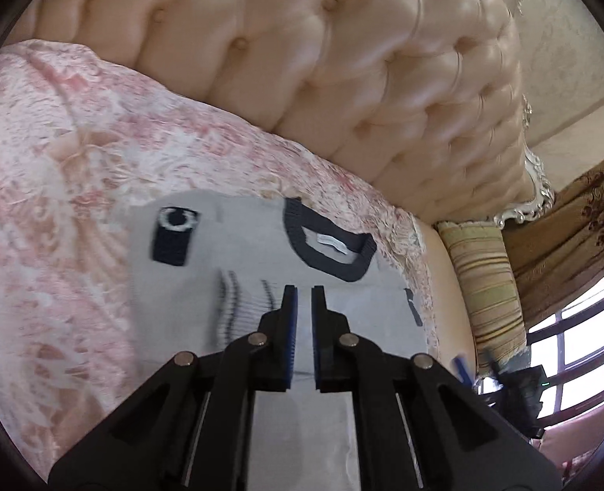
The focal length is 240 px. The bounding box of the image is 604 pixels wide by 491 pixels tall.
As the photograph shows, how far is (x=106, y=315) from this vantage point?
0.116m

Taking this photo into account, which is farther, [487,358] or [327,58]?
[487,358]

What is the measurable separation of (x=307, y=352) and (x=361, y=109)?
366mm

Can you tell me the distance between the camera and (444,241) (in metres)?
0.699

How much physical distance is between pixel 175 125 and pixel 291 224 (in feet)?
0.572

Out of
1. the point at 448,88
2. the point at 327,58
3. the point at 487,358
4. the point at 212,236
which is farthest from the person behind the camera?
the point at 487,358

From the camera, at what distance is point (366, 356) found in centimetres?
6.8

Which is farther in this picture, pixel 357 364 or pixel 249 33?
pixel 249 33

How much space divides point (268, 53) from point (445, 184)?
1.824ft

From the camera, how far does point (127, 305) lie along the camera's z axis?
0.129 m

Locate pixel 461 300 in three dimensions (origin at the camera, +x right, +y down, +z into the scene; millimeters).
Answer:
(480, 170, 596)

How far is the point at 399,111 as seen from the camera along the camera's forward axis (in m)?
0.353

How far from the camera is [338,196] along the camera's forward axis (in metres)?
0.328

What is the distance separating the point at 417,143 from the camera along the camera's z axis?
42.6 centimetres

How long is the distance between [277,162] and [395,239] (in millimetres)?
241

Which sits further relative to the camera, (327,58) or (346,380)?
(327,58)

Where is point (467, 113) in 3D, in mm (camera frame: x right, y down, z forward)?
(345, -271, 353)

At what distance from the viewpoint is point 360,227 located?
1.077ft

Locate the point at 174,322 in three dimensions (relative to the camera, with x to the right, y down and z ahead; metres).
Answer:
(-0.079, 0.049, 0.130)

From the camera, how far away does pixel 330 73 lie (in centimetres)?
28.2

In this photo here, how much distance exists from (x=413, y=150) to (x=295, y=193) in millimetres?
334

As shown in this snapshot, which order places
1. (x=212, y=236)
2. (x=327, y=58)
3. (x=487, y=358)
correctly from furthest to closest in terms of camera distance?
(x=487, y=358) > (x=327, y=58) > (x=212, y=236)

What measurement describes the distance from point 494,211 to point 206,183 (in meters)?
1.062
